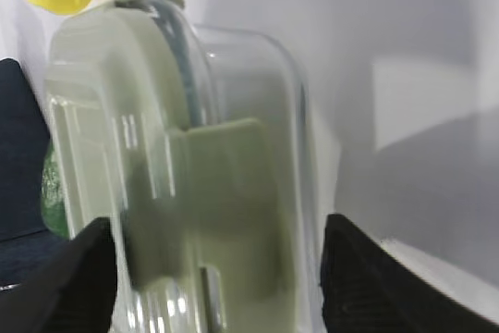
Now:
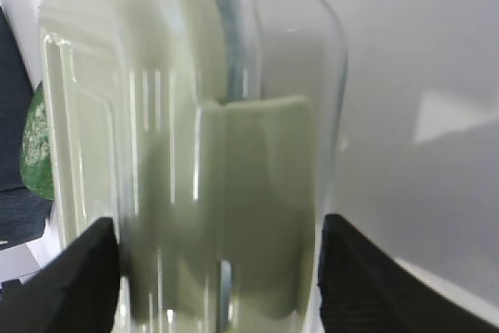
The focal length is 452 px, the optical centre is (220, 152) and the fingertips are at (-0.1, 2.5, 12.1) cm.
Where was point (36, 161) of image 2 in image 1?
[54, 203]
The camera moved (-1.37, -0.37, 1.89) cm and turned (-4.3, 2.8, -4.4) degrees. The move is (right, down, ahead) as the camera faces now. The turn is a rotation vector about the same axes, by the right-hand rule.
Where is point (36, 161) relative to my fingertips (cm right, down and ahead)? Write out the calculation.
In image 1: (54, 203)
Lens distortion: small
Corrected for the turn = (54, 203) rotated by (4.3, -2.8, 4.4) degrees = (27, 156)
Parallax in x = 27 − 36 = -9 px, too small to triangulate
Estimated depth ≈ 29.1 cm
Right of the camera = (x − centre x) × depth ÷ focal length = (36 − 220) × 29.1 ÷ 452 = -11.8 cm
Down from the camera = (y − centre y) × depth ÷ focal length = (161 − 152) × 29.1 ÷ 452 = 0.6 cm
Offset = (right, down, depth) − fingertips = (-11.8, 0.6, 29.1) − (-0.1, 2.5, 12.1) = (-11.7, -1.9, 17.0) cm
Between the fingers? no
